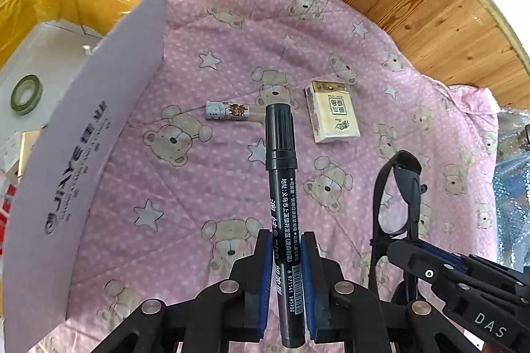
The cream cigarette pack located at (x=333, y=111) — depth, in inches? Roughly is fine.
12 in
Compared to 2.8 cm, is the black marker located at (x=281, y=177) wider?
nope
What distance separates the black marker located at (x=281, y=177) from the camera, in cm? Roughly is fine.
12 cm
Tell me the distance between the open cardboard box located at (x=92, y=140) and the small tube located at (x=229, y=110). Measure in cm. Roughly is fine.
14 cm
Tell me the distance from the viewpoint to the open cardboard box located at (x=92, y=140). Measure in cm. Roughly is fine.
15 cm
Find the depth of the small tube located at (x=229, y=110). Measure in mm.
258 mm
